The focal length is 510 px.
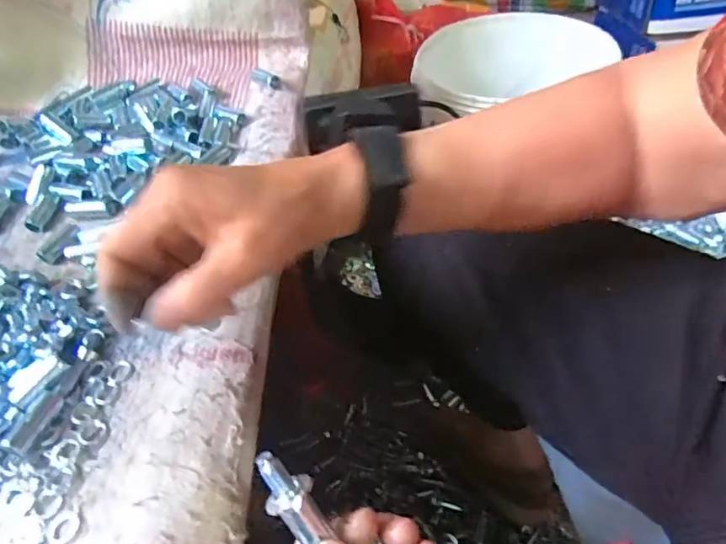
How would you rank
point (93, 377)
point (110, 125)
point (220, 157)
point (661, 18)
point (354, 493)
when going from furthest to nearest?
point (661, 18) > point (354, 493) > point (110, 125) > point (220, 157) > point (93, 377)

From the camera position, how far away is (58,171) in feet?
1.379

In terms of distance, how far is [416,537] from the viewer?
0.227 meters

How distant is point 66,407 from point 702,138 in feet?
1.210

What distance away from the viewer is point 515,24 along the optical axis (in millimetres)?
879

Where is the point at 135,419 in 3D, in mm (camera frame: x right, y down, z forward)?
(-125, 81, 282)

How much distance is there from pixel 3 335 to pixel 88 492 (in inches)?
4.49

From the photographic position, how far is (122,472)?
0.858 ft

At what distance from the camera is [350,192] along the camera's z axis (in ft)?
0.838

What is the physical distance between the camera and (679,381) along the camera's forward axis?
0.366 meters

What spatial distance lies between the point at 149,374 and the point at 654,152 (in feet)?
0.998

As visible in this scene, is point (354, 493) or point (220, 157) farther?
point (354, 493)

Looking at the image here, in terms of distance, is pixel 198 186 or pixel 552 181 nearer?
pixel 198 186

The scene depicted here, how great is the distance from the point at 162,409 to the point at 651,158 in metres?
0.295

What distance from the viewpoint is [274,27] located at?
0.523 meters

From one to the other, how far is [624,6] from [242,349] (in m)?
1.110

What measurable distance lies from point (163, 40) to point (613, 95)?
0.440 m

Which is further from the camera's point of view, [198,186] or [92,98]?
[92,98]

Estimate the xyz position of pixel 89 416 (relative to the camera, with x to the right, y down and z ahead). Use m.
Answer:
(-0.152, 0.080, 0.285)

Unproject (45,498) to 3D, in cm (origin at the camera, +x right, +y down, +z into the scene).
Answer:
(-15.8, 11.3, 25.5)

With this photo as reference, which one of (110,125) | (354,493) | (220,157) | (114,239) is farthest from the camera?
(354,493)

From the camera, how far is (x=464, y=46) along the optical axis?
0.889 m

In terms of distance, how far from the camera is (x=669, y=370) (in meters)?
0.371
